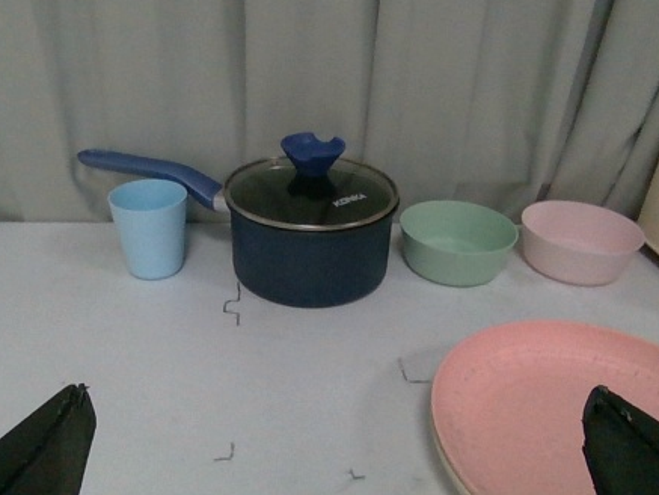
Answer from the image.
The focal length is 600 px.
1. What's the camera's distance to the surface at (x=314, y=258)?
~53.5 cm.
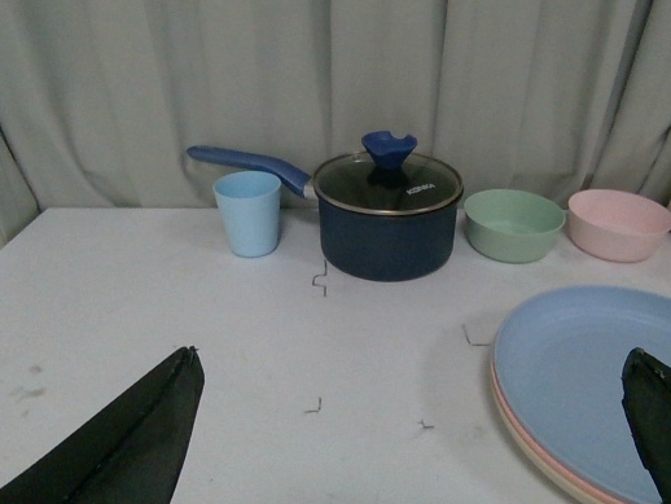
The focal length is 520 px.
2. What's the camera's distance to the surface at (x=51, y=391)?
~44.3 cm.
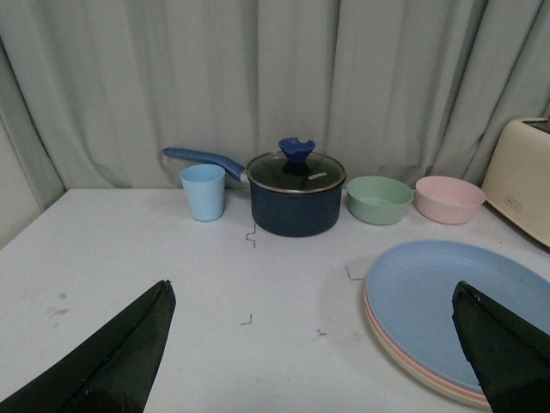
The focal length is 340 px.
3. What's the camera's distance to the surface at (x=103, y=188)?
~71.4 cm.
